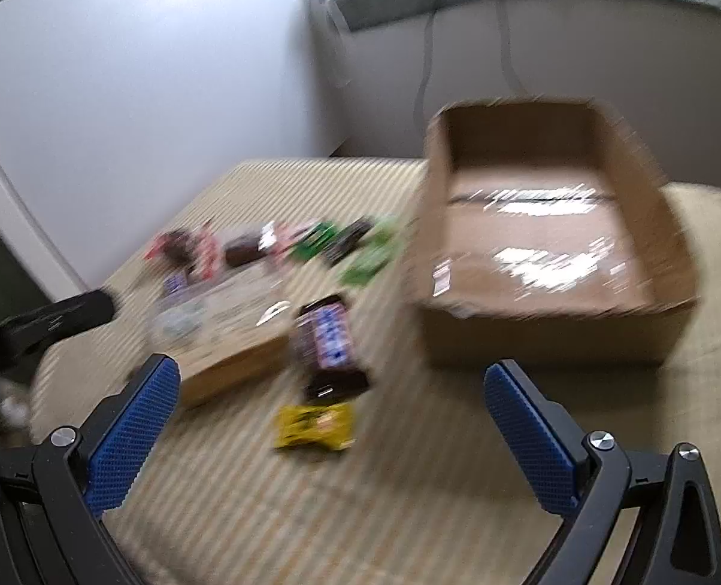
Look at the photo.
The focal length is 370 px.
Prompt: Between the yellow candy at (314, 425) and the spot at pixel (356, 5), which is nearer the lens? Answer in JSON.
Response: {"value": "yellow candy at (314, 425)"}

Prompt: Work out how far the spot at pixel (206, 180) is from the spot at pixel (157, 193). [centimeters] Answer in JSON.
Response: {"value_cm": 8.9}

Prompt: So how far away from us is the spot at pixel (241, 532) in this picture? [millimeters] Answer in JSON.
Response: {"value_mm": 199}

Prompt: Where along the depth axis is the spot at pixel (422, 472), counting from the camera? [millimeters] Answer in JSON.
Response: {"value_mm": 208}

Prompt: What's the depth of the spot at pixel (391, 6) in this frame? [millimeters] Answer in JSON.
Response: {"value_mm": 515}

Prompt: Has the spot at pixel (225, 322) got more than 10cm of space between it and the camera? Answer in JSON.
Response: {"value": true}

